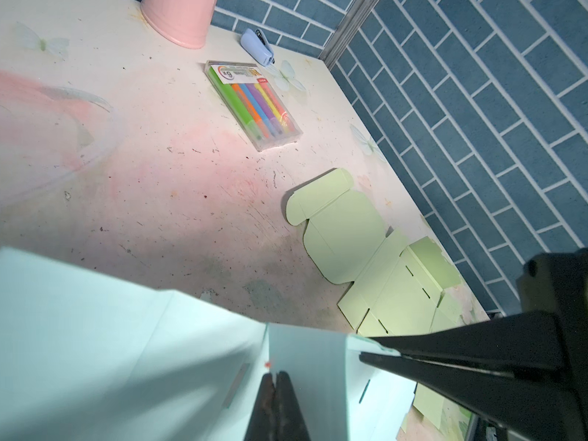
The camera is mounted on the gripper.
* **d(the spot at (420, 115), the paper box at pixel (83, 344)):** 28.6 inches
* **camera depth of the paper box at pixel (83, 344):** 2.3 inches
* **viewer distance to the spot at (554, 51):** 19.3 inches
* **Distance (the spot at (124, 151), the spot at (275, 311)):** 8.5 inches
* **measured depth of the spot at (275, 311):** 10.0 inches
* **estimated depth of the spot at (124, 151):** 9.5 inches
